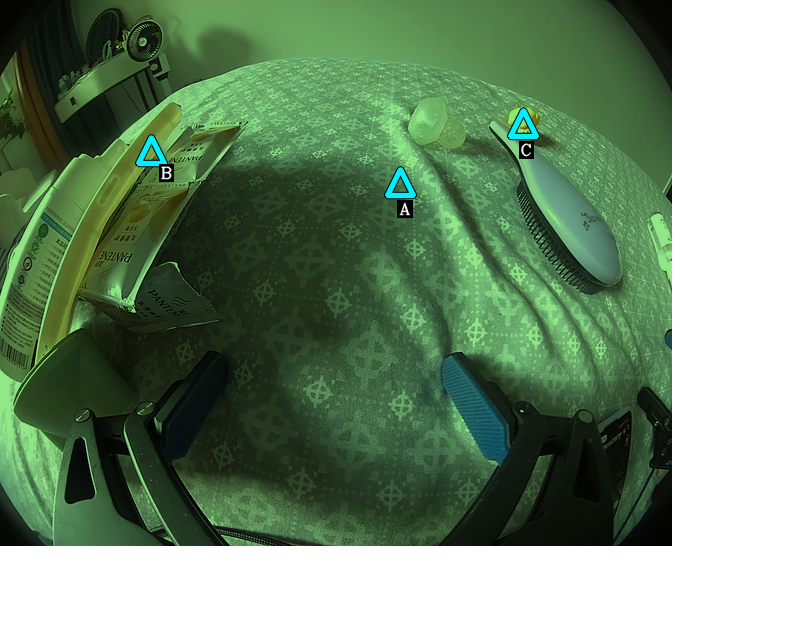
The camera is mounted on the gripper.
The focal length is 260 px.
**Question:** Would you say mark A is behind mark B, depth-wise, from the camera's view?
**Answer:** Yes.

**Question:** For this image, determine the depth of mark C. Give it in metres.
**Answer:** 0.197

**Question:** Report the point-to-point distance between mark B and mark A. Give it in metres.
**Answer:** 0.146

